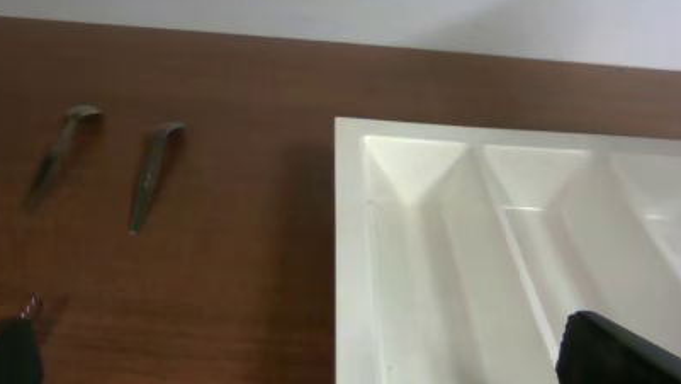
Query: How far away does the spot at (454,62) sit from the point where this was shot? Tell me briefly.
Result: The camera is separated from the spot at (454,62) by 0.593 meters.
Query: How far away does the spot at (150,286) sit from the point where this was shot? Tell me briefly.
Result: The camera is separated from the spot at (150,286) by 0.310 meters.
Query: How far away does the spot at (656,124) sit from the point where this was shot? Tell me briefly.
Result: The camera is separated from the spot at (656,124) by 0.516 meters.
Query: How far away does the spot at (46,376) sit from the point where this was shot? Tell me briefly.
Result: The camera is separated from the spot at (46,376) by 0.260 meters.
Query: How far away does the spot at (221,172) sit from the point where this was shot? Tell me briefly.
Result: The camera is separated from the spot at (221,172) by 0.401 meters.
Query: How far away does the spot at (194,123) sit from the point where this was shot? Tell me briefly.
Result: The camera is separated from the spot at (194,123) by 0.451 meters.
